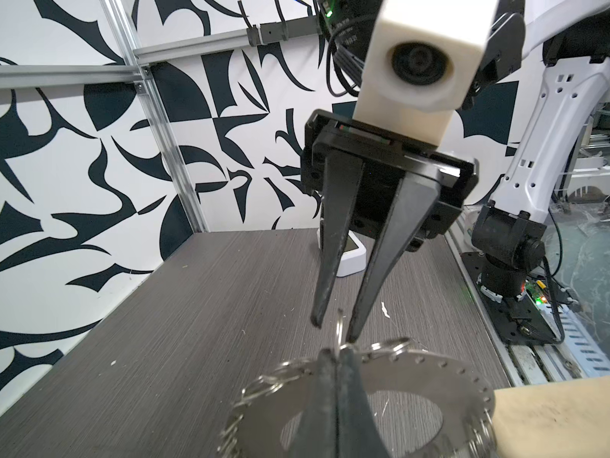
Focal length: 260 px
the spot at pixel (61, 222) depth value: 54 cm
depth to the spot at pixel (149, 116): 71 cm
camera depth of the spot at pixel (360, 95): 13 cm
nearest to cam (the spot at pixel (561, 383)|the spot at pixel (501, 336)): The spot at pixel (561, 383)
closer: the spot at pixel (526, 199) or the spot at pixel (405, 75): The spot at pixel (405, 75)
